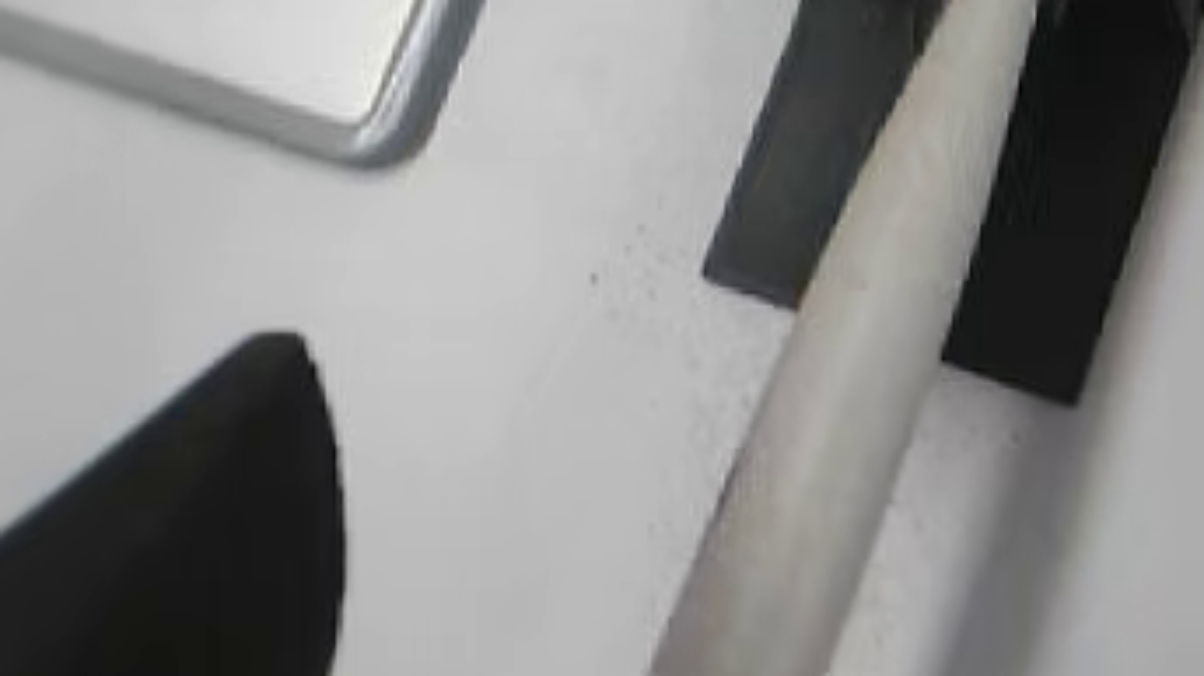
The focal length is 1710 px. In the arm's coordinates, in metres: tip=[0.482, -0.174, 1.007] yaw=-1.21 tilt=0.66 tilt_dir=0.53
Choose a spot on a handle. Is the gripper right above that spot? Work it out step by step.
Handle: at (831, 488)
Where the gripper would land: (895, 475)
Gap right in the image: about -0.007 m
Gap up in the image: about -0.002 m
Image right, in the arm's axes = (cos(yaw), sin(yaw)) = (cos(-1.21), sin(-1.21)) = (0.353, -0.936)
Image up, in the arm's axes = (-sin(yaw), cos(yaw)) = (0.936, 0.353)
Move = gap right * image right + gap up * image up = -0.007 * (0.353, -0.936) + (-0.002) * (0.936, 0.353) = (-0.004, 0.006) m
Target = tip + move = (0.482, -0.174) + (-0.004, 0.006) = (0.478, -0.168) m
Distance to move = sqrt((-0.004)^2 + 0.006^2) = 0.007 m
Lined up (within 0.02 m)? 0.007 < 0.02, so yes
